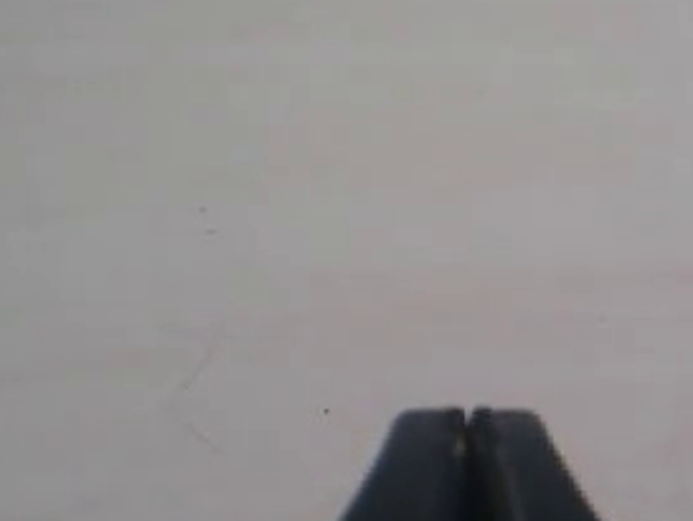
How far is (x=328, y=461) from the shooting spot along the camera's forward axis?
1.139 ft

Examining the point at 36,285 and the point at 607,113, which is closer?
the point at 36,285

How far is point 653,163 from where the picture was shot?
46.8cm

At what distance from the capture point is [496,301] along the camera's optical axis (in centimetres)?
40.1

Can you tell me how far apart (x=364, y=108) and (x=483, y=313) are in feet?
0.398

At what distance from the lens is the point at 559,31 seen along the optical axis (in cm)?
54.0

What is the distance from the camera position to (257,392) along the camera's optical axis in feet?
1.196

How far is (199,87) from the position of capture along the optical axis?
48.4cm

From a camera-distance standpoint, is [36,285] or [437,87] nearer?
[36,285]

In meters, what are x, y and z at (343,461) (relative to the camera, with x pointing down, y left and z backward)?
(0.054, 0.000, -0.348)

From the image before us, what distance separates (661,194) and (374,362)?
142 mm

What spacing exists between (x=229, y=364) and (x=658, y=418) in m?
0.127

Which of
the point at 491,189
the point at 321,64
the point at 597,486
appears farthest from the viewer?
the point at 321,64

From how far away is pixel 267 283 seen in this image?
1.314 ft

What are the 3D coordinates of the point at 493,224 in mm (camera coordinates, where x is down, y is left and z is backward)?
(-12, -51, -431)

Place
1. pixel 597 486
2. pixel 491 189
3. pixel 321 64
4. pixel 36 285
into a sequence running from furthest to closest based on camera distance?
pixel 321 64
pixel 491 189
pixel 36 285
pixel 597 486

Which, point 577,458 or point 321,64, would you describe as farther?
point 321,64

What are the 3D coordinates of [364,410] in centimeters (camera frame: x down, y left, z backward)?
(4.3, -0.5, -36.2)

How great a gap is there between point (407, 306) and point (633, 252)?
0.086 m

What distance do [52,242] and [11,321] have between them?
0.121 feet

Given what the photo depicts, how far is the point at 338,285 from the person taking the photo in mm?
402

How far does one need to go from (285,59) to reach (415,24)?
0.065 meters

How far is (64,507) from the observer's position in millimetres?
331
